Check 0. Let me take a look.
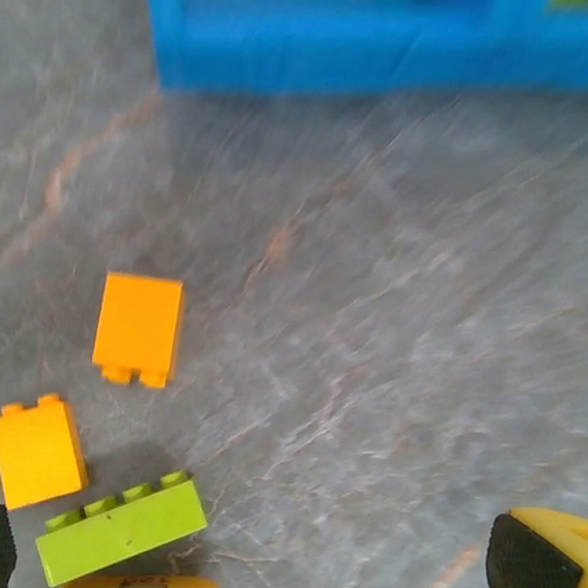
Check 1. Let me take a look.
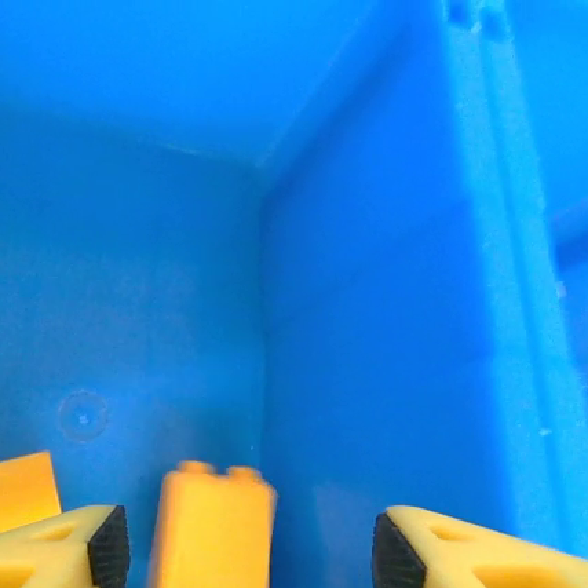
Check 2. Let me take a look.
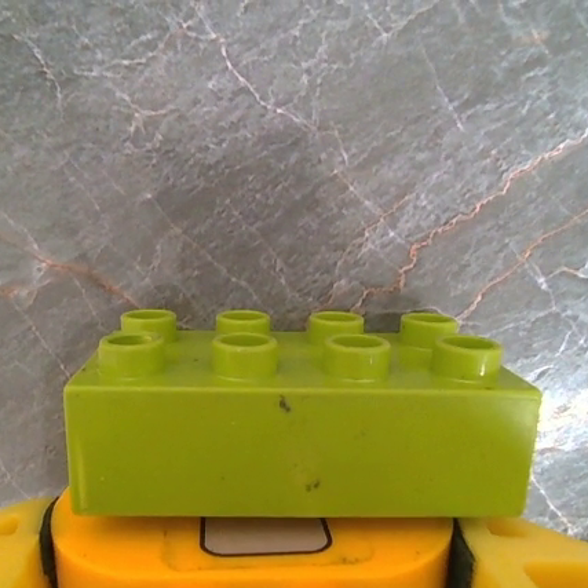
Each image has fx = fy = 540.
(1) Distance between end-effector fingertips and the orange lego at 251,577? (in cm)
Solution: 2.6 centimeters
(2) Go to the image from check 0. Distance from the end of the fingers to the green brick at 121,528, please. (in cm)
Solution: 13.0 centimeters
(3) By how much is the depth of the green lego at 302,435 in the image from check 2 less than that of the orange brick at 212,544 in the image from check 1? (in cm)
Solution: 7.4 centimeters
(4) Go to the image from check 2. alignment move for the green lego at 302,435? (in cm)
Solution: right 0.7 centimeters, then up 2.9 centimeters
